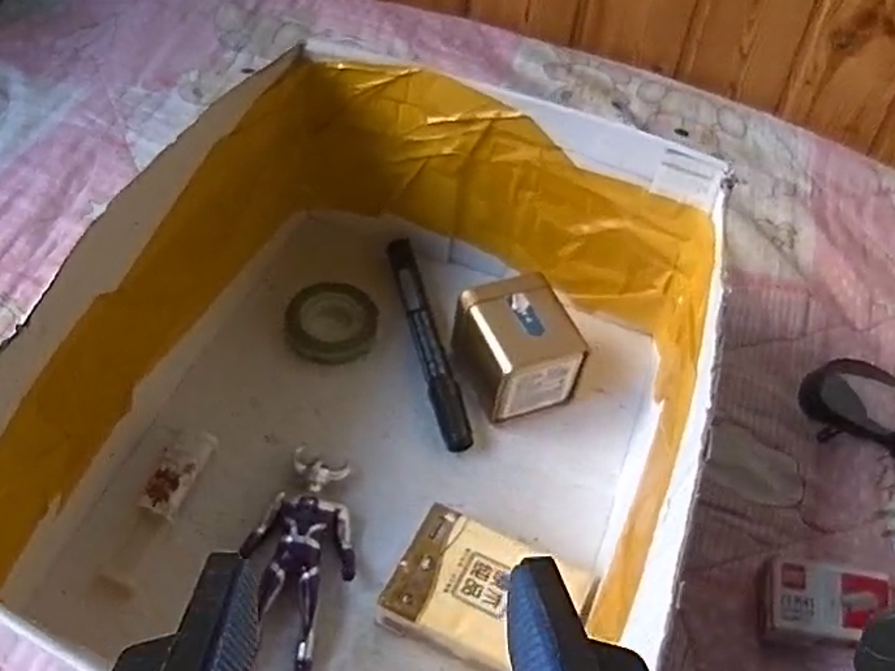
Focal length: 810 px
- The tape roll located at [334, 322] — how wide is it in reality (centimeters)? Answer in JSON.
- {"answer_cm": 5}
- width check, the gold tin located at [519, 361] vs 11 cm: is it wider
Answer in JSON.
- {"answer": false}
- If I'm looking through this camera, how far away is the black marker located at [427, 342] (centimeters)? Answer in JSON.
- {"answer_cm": 40}
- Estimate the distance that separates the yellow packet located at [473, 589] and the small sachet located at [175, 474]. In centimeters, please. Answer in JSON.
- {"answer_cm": 14}
